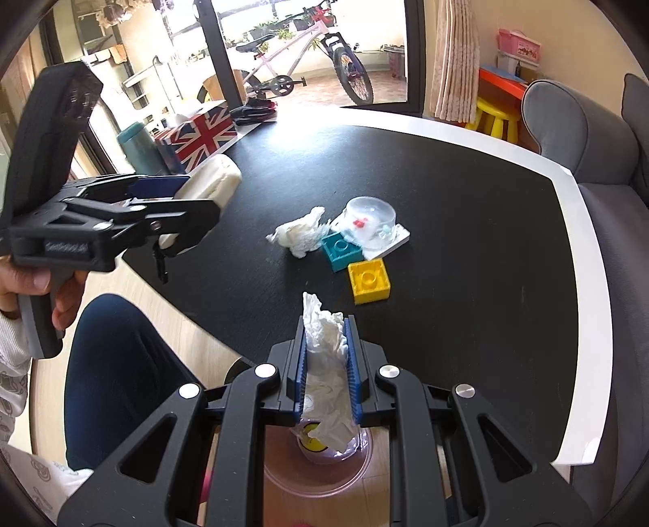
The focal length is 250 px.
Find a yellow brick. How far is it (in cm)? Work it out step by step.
Pixel: (369, 279)
Opposite edges: (365, 260), (373, 301)
Span in the image = √((373 - 365)² + (301 - 260)²) = 42 px
Real span ≈ 3.7 cm
Distance = focal length × real span / span in the image = 250 × 3.7 / 42 = 22.0 cm
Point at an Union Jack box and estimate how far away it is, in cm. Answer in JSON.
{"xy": [199, 134], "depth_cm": 42.1}
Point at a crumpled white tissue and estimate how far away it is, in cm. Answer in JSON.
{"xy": [326, 357], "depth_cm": 10.2}
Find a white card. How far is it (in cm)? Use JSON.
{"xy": [393, 243], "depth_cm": 24.8}
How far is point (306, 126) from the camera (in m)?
0.468
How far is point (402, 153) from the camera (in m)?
0.361
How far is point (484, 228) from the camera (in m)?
0.255
